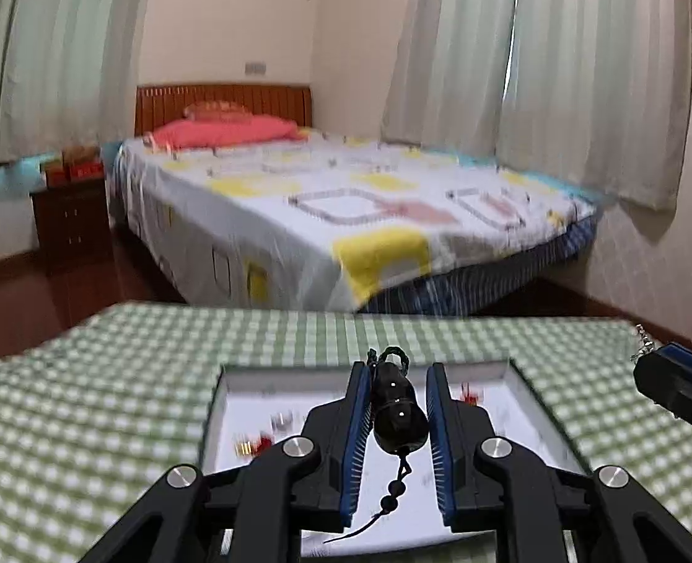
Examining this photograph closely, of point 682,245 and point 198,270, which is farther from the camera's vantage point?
point 682,245

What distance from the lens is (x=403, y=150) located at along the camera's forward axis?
6.624ft

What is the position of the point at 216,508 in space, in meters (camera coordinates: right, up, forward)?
(-0.029, -0.047, 0.067)

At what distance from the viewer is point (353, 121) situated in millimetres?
2510

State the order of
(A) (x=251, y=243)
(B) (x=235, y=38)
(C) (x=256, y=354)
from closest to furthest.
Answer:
(C) (x=256, y=354)
(A) (x=251, y=243)
(B) (x=235, y=38)

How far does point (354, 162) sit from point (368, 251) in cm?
94.7

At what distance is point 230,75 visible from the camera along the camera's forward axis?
2321 millimetres

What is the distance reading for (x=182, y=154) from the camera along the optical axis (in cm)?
166.0

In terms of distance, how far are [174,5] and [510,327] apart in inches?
103.67

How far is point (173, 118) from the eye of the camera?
6.916ft

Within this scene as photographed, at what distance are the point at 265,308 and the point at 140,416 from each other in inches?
17.40

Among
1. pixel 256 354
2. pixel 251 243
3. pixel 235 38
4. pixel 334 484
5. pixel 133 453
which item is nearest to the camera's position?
pixel 334 484

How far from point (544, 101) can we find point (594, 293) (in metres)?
0.953

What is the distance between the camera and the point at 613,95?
3.930 feet

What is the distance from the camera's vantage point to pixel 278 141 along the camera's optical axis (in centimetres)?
214.3

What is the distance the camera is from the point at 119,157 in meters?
1.856

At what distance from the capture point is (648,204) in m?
1.202

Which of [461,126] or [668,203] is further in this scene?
[461,126]

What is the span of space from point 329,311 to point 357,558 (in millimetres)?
410

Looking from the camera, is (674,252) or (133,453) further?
(674,252)

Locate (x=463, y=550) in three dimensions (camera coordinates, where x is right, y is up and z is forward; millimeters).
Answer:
(83, -210, 233)

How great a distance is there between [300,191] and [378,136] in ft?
5.374

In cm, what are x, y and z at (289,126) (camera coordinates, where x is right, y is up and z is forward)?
(-36.9, 95.0, 221.3)
